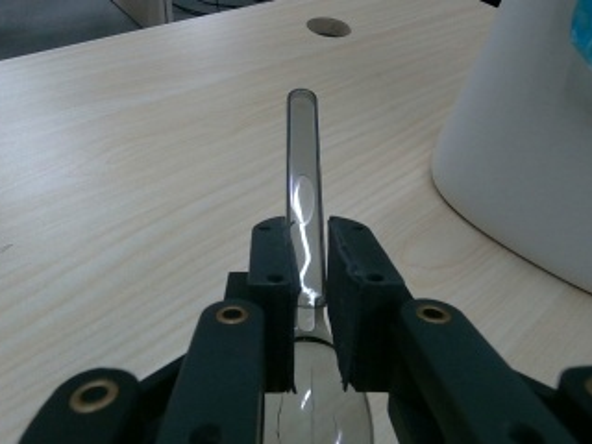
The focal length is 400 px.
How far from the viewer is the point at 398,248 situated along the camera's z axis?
250mm

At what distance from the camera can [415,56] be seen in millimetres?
419

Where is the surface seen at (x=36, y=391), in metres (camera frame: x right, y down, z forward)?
(-0.113, 0.074, 0.168)

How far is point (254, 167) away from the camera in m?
0.28

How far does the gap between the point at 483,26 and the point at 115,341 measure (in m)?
0.53

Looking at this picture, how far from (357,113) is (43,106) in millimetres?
244

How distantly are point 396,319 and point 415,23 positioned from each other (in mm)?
486

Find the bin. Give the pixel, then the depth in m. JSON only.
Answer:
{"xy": [550, 185], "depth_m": 0.216}

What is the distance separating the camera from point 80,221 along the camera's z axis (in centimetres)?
22.7

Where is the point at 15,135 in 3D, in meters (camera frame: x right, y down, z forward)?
(-0.191, -0.059, 0.262)

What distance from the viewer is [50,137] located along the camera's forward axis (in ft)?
0.87

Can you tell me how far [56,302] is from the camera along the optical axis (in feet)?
0.64

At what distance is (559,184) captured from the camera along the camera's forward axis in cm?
21.3

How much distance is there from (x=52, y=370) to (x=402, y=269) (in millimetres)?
188

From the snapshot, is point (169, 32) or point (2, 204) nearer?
point (2, 204)

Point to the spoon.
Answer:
[304,147]

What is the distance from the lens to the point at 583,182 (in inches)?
8.04

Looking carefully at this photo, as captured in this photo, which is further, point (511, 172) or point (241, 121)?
point (241, 121)

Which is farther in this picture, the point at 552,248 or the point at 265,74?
the point at 265,74
